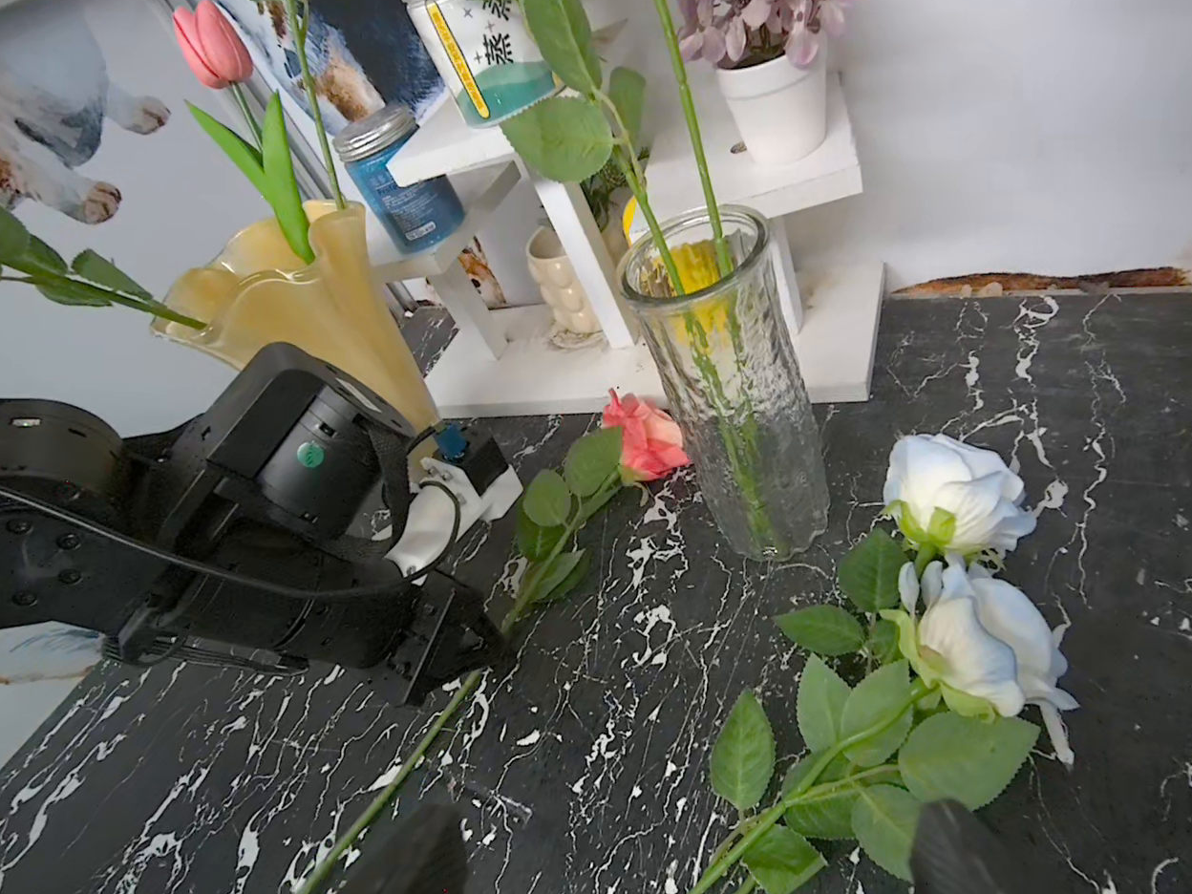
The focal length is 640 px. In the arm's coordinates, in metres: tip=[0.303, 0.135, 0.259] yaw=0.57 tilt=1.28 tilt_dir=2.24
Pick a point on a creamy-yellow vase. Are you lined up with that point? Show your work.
Creamy-yellow vase: at (262, 298)
Where the gripper would land if it went straight down: below the picture
Offset right in the picture ≈ -0.288 m
Offset up in the picture ≈ 0.315 m
Picture right, in the arm's axes = (cos(yaw), sin(yaw)) = (cos(0.57), sin(0.57)) = (0.842, 0.540)
Picture up, in the arm's axes = (-sin(yaw), cos(yaw)) = (-0.540, 0.842)
Move = offset right · picture right + offset up · picture up = -0.288 · (0.842, 0.540) + 0.315 · (-0.540, 0.842) = (-0.413, 0.110) m
New position = tip + move = (0.303, 0.135) + (-0.413, 0.110) = (-0.110, 0.245) m
Distance to move = √((-0.413)² + 0.110²) = 0.427 m
Lined up (within 0.02 m)? 0.427 ≥ 0.02, so no
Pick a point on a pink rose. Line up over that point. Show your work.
Pink rose: at (650, 433)
Where the gripper would land if it went straight down: below the picture
Offset right in the picture ≈ -0.104 m
Offset up in the picture ≈ 0.341 m
Picture right, in the arm's axes = (cos(yaw), sin(yaw)) = (cos(0.57), sin(0.57)) = (0.842, 0.540)
Picture up, in the arm's axes = (-sin(yaw), cos(yaw)) = (-0.540, 0.842)
Move = offset right · picture right + offset up · picture up = -0.104 · (0.842, 0.540) + 0.341 · (-0.540, 0.842) = (-0.272, 0.231) m
New position = tip + move = (0.303, 0.135) + (-0.272, 0.231) = (0.031, 0.366) m
Distance to move = √((-0.272)² + 0.231²) = 0.357 m
Already lined up (within 0.02 m)? 0.357 ≥ 0.02, so no
